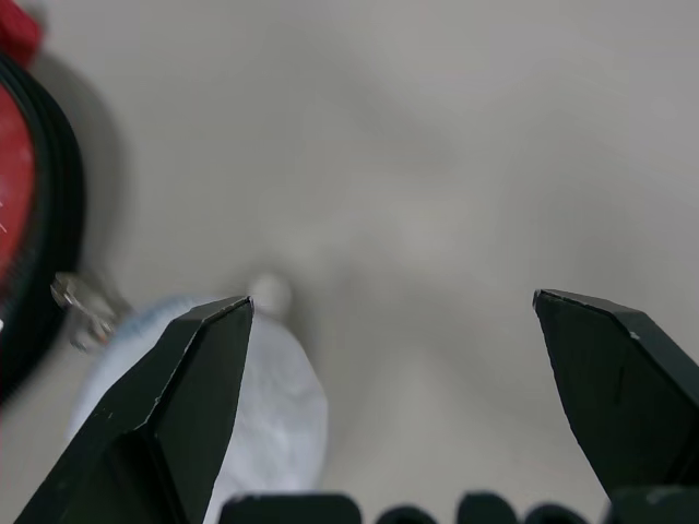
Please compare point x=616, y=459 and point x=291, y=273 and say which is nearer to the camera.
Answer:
point x=616, y=459
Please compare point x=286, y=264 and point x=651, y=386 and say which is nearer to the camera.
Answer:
point x=651, y=386
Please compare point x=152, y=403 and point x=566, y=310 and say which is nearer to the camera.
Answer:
point x=152, y=403
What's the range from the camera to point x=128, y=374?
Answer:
around 6.6 cm
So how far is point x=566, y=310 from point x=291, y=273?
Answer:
around 11.6 cm
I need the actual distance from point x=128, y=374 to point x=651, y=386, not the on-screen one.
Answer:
around 8.1 cm
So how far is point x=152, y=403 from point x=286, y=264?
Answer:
around 12.4 cm
